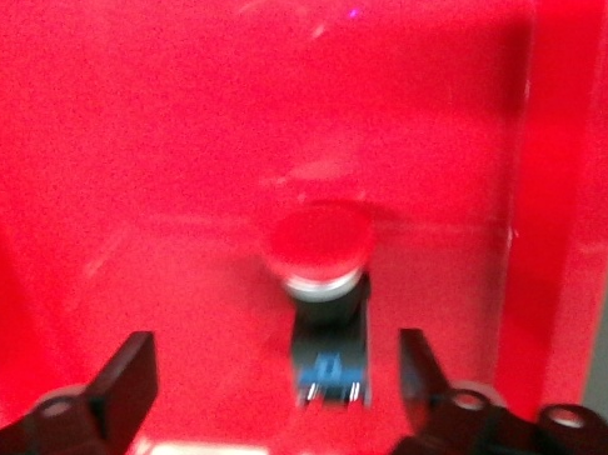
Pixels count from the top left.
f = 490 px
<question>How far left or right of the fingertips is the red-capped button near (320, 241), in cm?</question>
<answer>Right by 1.4cm.</answer>
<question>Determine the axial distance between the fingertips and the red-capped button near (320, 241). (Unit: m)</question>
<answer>Around 0.009m.</answer>
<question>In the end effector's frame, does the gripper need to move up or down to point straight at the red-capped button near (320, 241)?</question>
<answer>Up.</answer>
